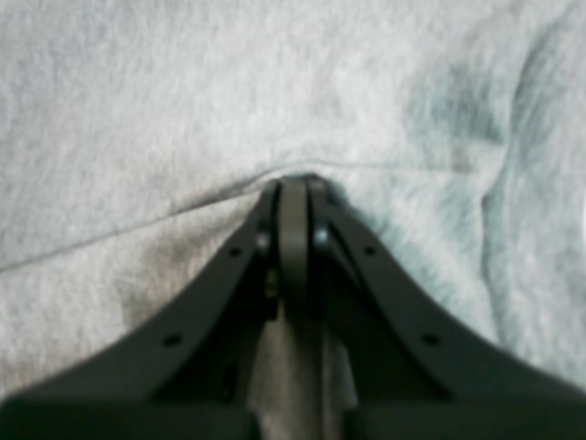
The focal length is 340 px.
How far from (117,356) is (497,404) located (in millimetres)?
57

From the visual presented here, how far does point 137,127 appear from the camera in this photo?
0.142 m

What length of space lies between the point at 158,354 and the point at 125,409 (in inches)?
0.66

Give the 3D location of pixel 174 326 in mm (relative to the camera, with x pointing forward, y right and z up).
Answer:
(63, -22, -20)

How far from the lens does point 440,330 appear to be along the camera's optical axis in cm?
6.0

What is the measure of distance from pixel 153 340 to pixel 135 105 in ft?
0.379

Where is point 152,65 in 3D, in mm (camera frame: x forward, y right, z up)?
(142, -59, 65)

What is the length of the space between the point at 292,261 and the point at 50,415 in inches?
2.36

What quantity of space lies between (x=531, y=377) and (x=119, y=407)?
0.059m

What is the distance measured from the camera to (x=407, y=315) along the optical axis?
64mm

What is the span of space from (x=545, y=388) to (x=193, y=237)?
10.7 centimetres

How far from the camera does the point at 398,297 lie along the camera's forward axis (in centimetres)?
6.8

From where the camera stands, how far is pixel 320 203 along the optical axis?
10.0cm

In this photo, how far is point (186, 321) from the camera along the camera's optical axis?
0.065 m

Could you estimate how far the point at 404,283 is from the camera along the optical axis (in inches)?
2.85

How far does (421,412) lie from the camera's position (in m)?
0.039

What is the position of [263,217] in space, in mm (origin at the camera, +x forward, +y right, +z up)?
(97, -8, 1)

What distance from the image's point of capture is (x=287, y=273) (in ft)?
0.301
